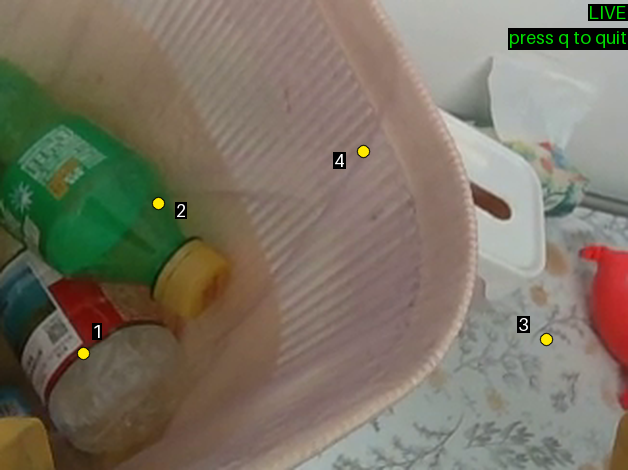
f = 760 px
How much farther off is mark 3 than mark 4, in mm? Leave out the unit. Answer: 416
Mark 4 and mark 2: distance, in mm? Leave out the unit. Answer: 107
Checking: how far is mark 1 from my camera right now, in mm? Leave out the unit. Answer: 327
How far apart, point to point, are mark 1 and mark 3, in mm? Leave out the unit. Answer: 467
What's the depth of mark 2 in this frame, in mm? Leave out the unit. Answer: 327
